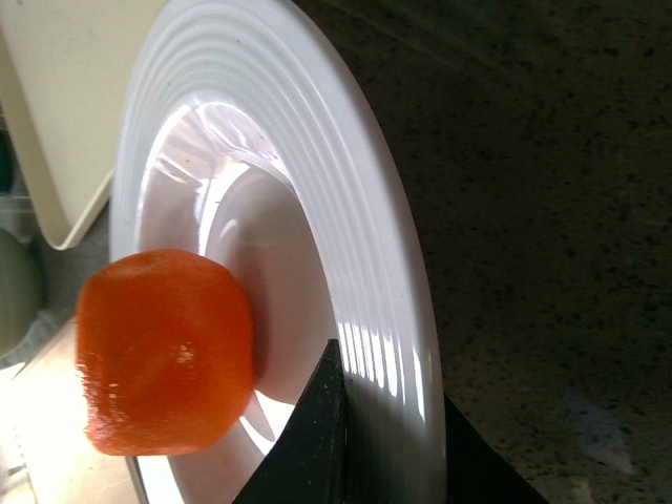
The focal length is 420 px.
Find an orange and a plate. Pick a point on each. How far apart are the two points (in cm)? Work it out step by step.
Orange: pixel (164, 315), depth: about 13.0 cm
Plate: pixel (255, 165), depth: about 14.2 cm
Gap across the image: about 5.6 cm
Depth gap = 14.2 - 13.0 = 1.2 cm
Straight-line distance = sqrt(gap across the image^2 + depth gap^2) = sqrt(5.6^2 + 1.2^2) = 5.7 cm
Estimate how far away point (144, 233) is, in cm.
18.2
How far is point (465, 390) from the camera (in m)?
0.127
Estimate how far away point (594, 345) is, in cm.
10.4
